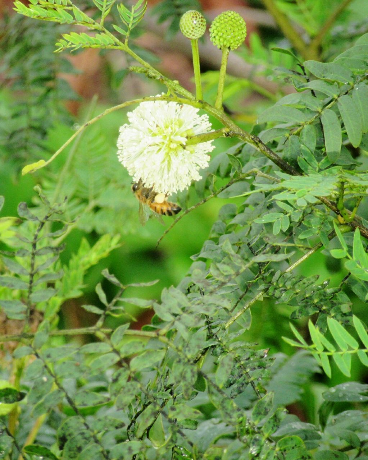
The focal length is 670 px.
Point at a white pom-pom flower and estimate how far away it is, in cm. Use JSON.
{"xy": [164, 145], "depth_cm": 17.5}
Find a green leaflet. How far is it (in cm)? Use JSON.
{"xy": [331, 134], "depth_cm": 16.3}
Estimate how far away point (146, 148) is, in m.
0.176
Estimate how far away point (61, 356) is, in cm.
14.4
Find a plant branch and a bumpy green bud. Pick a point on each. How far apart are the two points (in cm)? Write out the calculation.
Plant branch: at (285, 271), depth: about 15.7 cm
Bumpy green bud: at (228, 30), depth: about 15.9 cm
Difference in the image plane: about 5.8 cm
Depth difference = 15.9 - 15.7 = 0.2 cm
Total distance = sqrt(difference in the image plane^2 + depth difference^2) = sqrt(5.8^2 + 0.2^2) = 5.8 cm
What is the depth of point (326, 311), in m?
0.164
